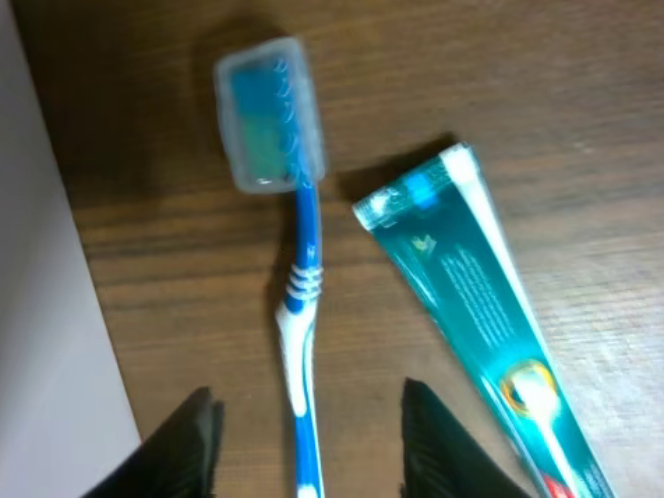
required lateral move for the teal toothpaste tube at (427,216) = right
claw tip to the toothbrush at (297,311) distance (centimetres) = 5
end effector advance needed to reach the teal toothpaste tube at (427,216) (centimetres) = 4
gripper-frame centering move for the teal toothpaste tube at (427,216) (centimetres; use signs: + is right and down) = (4, -3)
